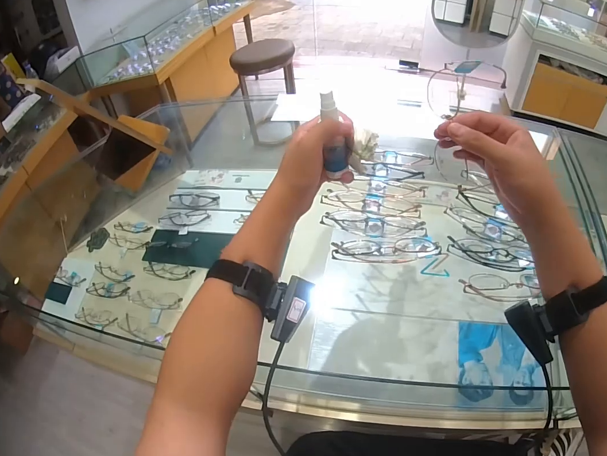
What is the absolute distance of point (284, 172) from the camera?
1.224 feet

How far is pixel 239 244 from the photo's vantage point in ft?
1.180

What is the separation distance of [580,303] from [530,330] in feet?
0.210

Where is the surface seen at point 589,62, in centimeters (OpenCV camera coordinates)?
(158.6, -108.4, 141.9)

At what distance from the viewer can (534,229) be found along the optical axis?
0.279 meters

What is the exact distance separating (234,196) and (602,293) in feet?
2.411

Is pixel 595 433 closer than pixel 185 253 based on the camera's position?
Yes

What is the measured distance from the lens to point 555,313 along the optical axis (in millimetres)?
266

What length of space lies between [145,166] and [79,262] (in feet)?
1.355

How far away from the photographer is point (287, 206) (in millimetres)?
372

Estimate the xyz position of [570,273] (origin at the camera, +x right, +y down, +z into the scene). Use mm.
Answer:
(240, 36, 252)

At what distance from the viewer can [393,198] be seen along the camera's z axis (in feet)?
1.554

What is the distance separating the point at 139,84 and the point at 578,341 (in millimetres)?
2462

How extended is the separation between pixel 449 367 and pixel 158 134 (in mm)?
642

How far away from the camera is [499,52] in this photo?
1.886 m

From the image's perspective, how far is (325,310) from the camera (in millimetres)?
616

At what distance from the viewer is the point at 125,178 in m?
0.600

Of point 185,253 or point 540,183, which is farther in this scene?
point 185,253

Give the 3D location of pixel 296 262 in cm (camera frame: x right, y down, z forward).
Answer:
(-1.5, 6.7, 69.0)

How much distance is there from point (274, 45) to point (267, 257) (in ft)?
5.437
